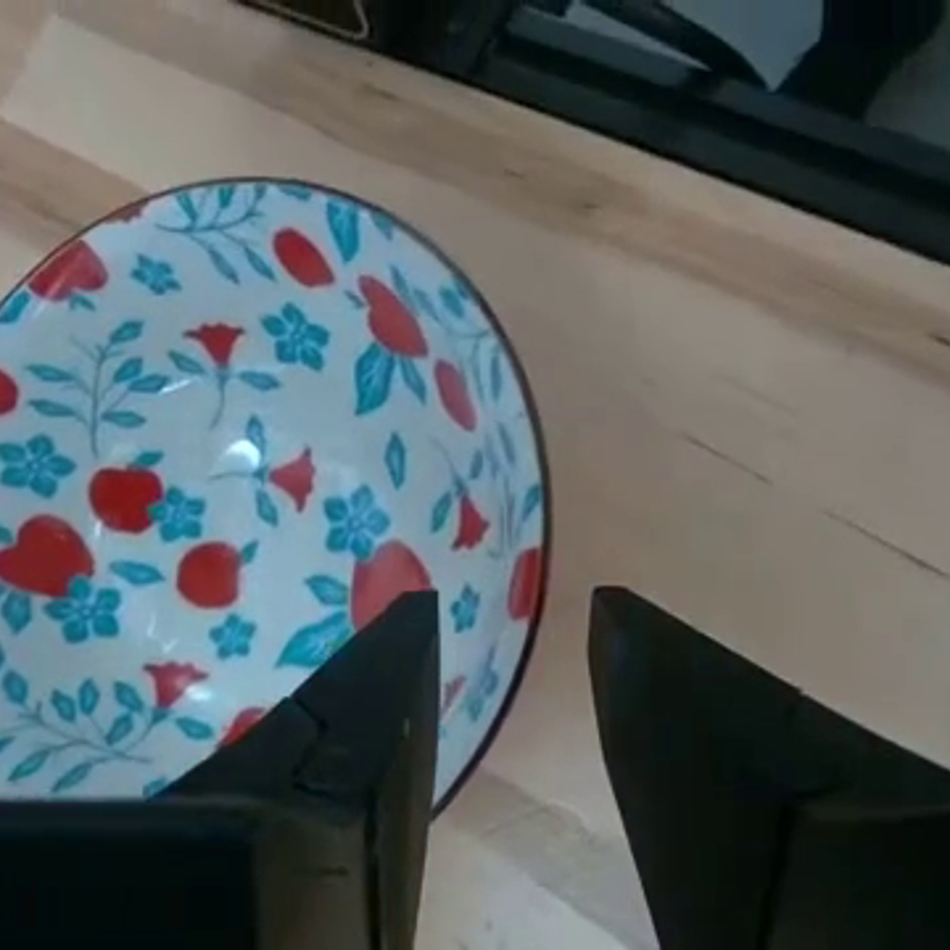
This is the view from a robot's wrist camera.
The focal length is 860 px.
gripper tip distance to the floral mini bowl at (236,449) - 9.9 cm
